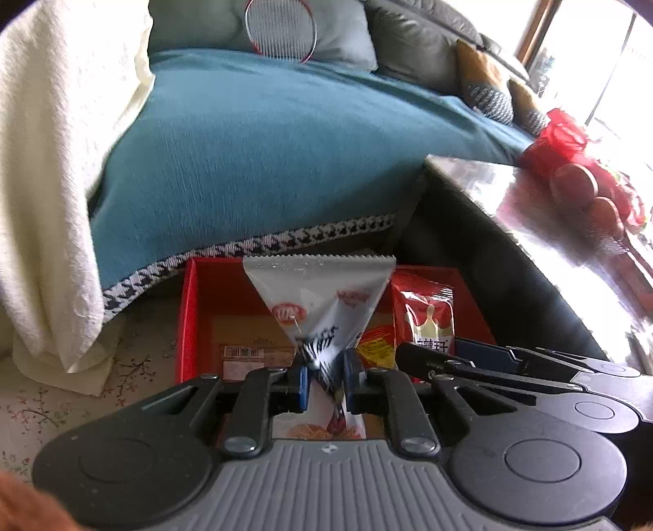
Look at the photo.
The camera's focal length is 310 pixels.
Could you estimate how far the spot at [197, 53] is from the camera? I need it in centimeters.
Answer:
43.5 centimeters.
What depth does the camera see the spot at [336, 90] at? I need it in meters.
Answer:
0.447 meters.
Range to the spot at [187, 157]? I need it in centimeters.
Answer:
21.0 centimeters.
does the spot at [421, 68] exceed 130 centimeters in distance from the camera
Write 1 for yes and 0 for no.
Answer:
0
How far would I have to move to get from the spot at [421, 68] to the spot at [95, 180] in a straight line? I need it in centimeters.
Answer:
114.7 centimeters.
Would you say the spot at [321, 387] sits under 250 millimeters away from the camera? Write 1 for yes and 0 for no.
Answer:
1
